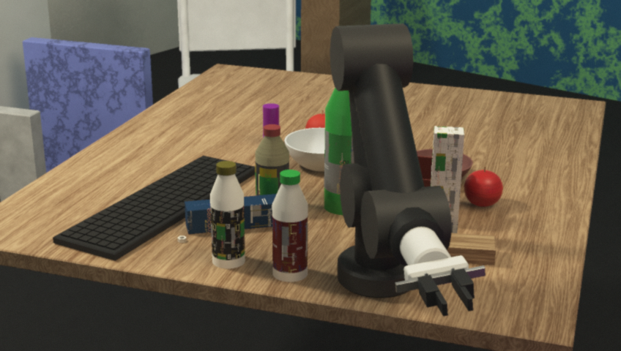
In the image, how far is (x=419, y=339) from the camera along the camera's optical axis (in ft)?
8.878

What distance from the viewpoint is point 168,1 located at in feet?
18.214

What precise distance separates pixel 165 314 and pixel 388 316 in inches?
61.06

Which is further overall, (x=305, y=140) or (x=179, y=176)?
(x=305, y=140)

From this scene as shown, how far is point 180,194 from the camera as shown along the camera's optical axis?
1.746 m

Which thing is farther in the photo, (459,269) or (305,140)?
(305,140)

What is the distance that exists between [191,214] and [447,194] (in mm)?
426

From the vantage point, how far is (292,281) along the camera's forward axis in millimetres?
1475

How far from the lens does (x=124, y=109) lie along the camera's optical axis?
3368 millimetres

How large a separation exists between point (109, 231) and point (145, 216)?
80mm

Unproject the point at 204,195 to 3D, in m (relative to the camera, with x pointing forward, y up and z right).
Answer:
(1.747, -0.037, -0.192)

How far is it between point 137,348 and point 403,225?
1568 millimetres

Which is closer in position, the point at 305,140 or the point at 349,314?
the point at 349,314

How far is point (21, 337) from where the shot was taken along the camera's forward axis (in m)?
2.701

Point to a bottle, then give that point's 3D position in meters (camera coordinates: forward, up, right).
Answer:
[227,218], at (1.481, -0.066, -0.128)

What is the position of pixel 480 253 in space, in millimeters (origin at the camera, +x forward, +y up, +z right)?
(1525, -124, 269)

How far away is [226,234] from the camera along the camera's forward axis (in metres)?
1.491

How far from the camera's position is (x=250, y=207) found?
1.634 m
